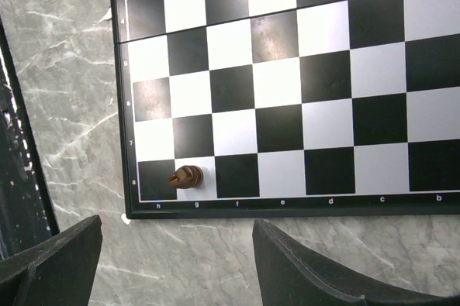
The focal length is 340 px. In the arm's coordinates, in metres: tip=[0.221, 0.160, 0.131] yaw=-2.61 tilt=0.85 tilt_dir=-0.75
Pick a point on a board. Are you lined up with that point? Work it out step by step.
Board: pixel (331, 102)
Spot straight below the gripper: (225, 201)
Gap right in the image ≈ 0.071 m
Gap up in the image ≈ 0.068 m
Image right, in the arm's axes = (cos(yaw), sin(yaw)) = (cos(-2.61), sin(-2.61)) = (-0.862, -0.507)
Image up, in the arm's axes = (-sin(yaw), cos(yaw)) = (0.507, -0.862)
Move = gap right * image right + gap up * image up = 0.071 * (-0.862, -0.507) + 0.068 * (0.507, -0.862) = (-0.027, -0.095) m
Target = tip + move = (0.221, 0.160) + (-0.027, -0.095) = (0.194, 0.065) m
Distance to move = sqrt((-0.027)^2 + (-0.095)^2) = 0.099 m
Lined up (within 0.02 m)? 0.099 >= 0.02, so no
